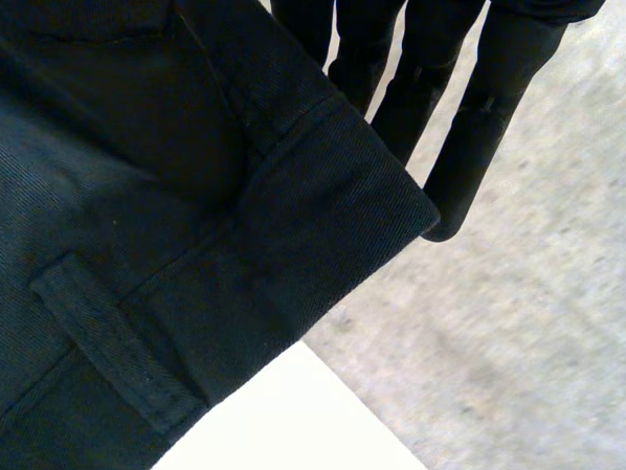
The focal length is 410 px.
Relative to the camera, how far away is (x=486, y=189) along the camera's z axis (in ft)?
1.79

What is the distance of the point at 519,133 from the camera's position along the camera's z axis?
1.730 feet

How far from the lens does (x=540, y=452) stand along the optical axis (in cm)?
52.9

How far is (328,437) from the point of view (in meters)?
0.51

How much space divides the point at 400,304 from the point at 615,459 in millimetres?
304

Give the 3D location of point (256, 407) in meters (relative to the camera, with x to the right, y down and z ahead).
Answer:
(-0.065, 0.201, 0.482)

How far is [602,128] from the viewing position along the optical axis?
49.0cm

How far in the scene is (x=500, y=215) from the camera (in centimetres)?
53.8

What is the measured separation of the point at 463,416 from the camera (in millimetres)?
565

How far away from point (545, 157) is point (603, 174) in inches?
2.57

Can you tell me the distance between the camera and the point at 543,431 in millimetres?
526

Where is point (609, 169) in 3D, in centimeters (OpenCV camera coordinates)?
(35.4, -7.9, 48.7)

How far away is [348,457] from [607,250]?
15.77 inches

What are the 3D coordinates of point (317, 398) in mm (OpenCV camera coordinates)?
(6, 220, 560)

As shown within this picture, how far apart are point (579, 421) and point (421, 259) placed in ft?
0.89

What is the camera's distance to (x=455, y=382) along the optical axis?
56.6 centimetres

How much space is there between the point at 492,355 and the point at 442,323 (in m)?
0.07

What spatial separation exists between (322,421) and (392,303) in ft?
0.61
